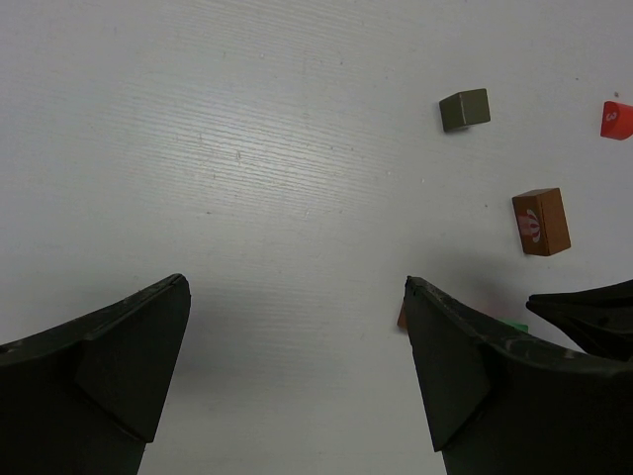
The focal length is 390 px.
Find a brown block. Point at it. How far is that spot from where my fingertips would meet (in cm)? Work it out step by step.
Where the fingertips would meet: pixel (295, 285), depth ≈ 14.9 cm
Brown block: pixel (541, 223), depth ≈ 35.9 cm
Ahead = object depth - fingertip depth = 35.9 - 14.9 = 21.0 cm
Right of the fingertips ≈ 22.2 cm
Down from the fingertips ≈ -3.4 cm
Distance = √(ahead² + right² + down²) = √(21.0² + 22.2² + (-3.4)²) = 30.7 cm
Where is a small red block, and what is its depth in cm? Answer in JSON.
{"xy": [616, 119], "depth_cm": 39.4}
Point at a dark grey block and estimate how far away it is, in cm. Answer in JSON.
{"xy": [465, 109], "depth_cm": 33.0}
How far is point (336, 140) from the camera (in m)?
0.334
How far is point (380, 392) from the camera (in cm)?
35.7
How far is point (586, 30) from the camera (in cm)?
39.5
